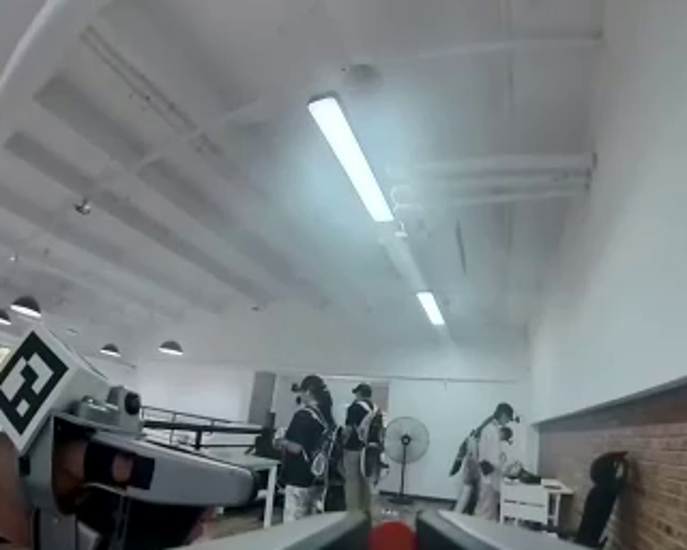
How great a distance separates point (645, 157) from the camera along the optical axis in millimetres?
987

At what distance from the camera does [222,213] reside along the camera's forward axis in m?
3.967

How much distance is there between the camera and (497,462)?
2425mm

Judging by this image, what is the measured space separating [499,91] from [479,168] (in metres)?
0.532

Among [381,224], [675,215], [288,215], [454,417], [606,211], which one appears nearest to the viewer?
[675,215]

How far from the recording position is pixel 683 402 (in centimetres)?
76.1

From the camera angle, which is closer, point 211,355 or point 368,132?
point 368,132

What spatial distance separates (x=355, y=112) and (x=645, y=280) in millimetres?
2029

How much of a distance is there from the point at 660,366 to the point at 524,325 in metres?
4.027

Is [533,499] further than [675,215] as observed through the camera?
Yes

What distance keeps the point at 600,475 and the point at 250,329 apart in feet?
18.961

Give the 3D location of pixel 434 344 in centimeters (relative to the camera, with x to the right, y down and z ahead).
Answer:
(143.7, 107.2, 489.1)

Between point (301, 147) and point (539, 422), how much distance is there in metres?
3.910

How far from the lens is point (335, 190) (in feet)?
10.808

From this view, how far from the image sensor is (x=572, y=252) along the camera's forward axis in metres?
2.211

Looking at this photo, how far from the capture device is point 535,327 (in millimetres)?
3898

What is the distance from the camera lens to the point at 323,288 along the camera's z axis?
5.453 m

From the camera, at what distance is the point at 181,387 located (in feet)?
17.887

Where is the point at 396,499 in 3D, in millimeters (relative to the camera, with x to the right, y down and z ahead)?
(742, 3402, 4120)

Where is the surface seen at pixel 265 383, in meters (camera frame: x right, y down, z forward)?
(-1.414, 1.845, 5.449)

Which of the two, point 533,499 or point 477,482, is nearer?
point 533,499

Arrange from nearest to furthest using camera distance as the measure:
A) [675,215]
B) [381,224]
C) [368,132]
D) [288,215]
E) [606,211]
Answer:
[675,215]
[606,211]
[368,132]
[381,224]
[288,215]

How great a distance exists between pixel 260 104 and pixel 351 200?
145.3 cm
